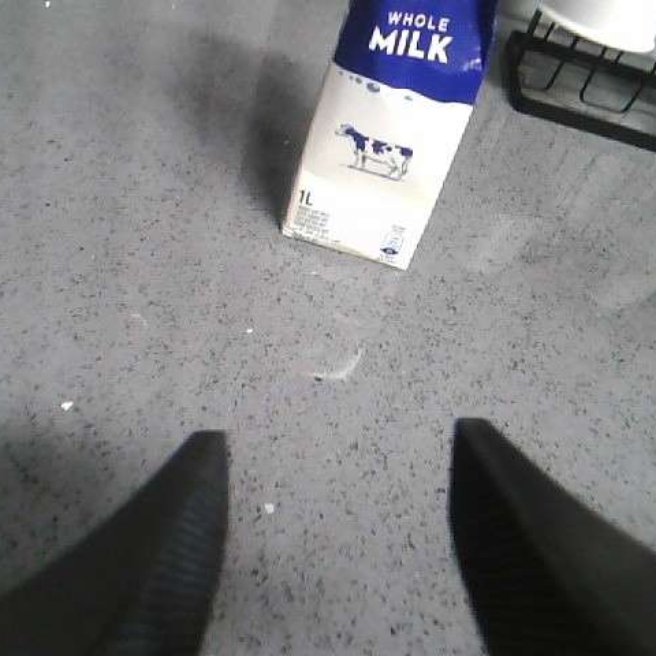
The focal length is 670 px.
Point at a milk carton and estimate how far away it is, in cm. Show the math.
Location: (407, 67)
Edges: (319, 96), (459, 138)
Size in pixels = sqrt((459 - 319)^2 + (138 - 96)^2) = 146 px
Real size: about 6.7 cm
Depth = focal length * real size / size in pixels = 670 * 6.7 / 146 = 30.7 cm
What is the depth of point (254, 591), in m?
0.239
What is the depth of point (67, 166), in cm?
36.0
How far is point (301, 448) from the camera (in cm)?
28.1
